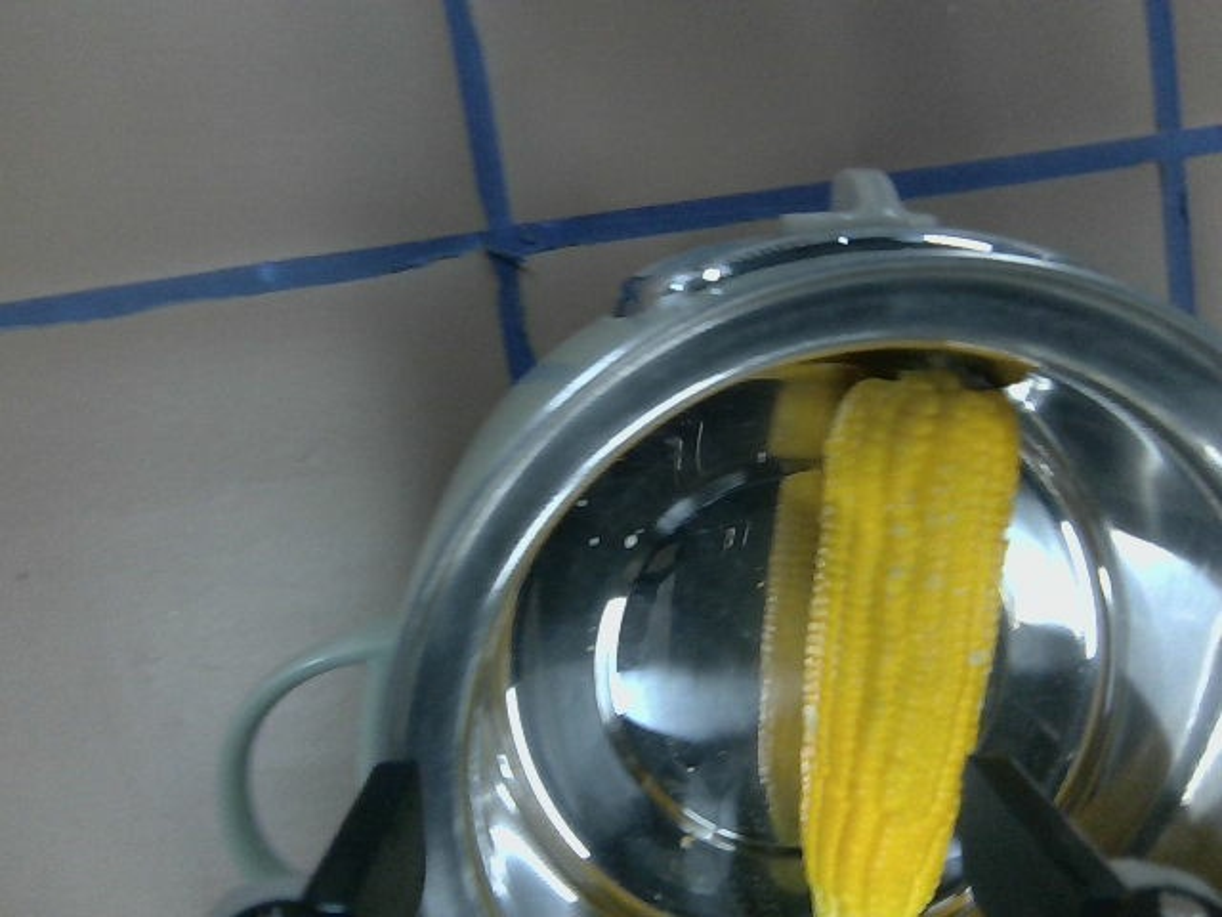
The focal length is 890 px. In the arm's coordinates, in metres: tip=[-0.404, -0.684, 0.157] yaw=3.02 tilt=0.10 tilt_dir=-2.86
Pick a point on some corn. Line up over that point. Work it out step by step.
Corn: at (923, 449)
Where the gripper would land: (627, 621)
Gap right in the picture ~ 0.067 m
Gap up in the picture ~ 0.055 m
Picture right, in the arm's axes = (cos(yaw), sin(yaw)) = (cos(3.02), sin(3.02)) = (-0.993, 0.121)
Picture up, in the arm's axes = (-sin(yaw), cos(yaw)) = (-0.121, -0.993)
Move = gap right * picture right + gap up * picture up = 0.067 * (-0.993, 0.121) + 0.055 * (-0.121, -0.993) = (-0.073, -0.047) m
Target = tip + move = (-0.404, -0.684) + (-0.073, -0.047) = (-0.477, -0.731) m
Distance to move = sqrt((-0.073)**2 + (-0.047)**2) = 0.087 m
Lined up already (within 0.02 m)? 0.087 >= 0.02, so no
